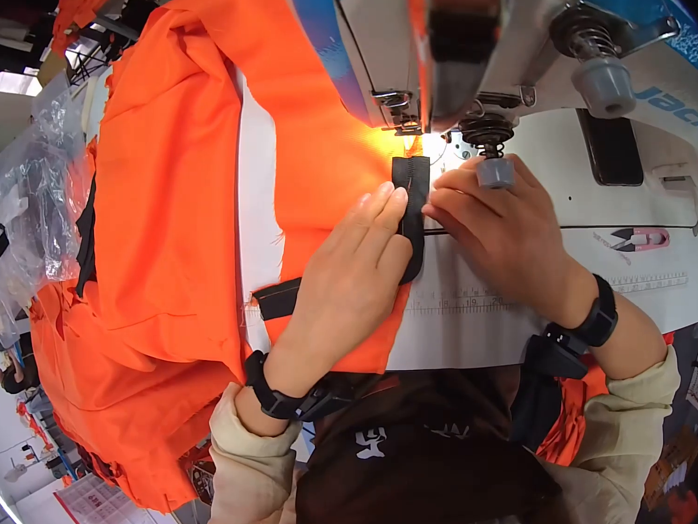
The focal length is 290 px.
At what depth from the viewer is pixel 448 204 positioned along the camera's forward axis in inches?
7.10

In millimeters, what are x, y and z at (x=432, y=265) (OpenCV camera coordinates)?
(72, 3, 240)

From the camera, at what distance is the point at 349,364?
26.0 centimetres

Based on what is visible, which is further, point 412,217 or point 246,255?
point 246,255

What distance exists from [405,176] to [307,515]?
30.1 cm

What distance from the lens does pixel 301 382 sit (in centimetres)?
22.3

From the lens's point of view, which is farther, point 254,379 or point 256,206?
point 256,206

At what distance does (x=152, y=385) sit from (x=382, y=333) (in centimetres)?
50.9

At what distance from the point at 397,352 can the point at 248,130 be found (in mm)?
268

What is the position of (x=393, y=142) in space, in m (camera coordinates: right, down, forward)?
(0.039, -0.102, 0.227)

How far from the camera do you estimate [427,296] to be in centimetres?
24.3

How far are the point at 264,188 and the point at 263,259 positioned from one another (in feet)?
0.232

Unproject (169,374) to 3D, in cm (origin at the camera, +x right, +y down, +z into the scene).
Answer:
(-37.4, 23.6, 48.1)

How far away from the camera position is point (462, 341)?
23.8cm

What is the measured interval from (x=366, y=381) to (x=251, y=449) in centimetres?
19.9

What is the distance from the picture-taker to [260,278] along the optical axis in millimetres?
278

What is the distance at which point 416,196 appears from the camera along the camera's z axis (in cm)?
22.8

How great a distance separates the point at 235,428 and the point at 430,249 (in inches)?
9.90

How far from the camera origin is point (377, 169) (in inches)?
9.26

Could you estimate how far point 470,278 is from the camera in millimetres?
233
